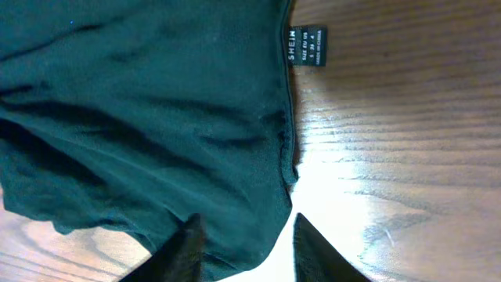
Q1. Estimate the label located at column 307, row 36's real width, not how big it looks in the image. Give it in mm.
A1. 22

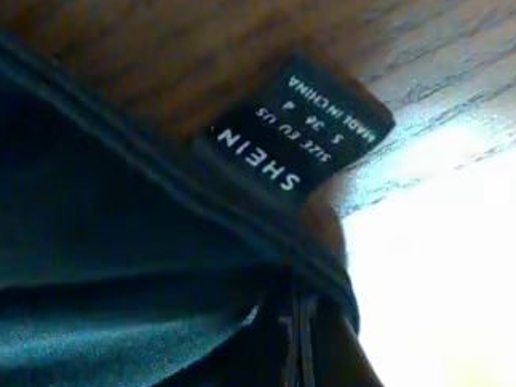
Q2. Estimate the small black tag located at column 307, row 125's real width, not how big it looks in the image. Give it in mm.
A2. 22

